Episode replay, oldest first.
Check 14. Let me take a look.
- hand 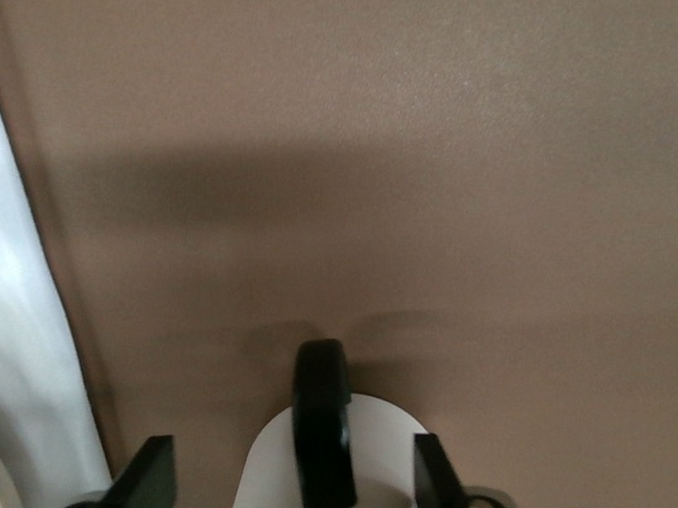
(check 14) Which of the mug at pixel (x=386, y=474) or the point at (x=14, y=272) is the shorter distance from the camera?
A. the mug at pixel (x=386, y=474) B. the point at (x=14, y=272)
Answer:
A
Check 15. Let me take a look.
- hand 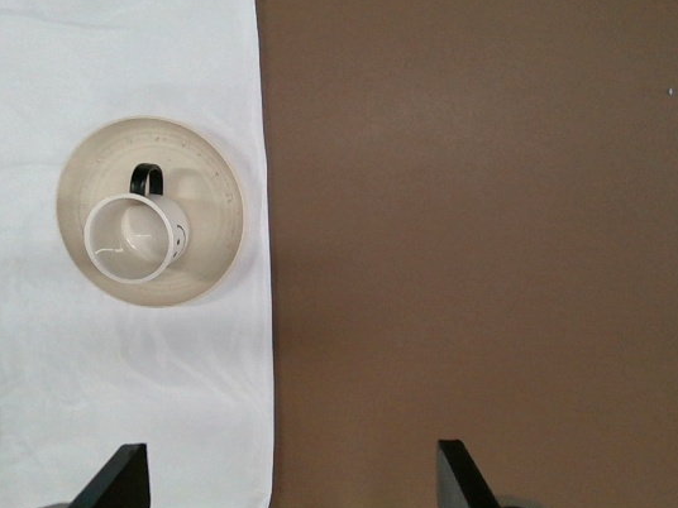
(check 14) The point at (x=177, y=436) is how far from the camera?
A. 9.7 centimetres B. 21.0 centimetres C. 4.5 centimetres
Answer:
B
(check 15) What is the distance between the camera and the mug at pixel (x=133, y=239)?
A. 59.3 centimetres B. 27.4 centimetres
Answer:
A
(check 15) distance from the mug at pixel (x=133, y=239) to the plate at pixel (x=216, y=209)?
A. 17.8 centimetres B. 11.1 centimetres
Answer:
B
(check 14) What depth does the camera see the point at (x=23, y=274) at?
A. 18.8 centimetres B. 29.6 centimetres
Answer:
A
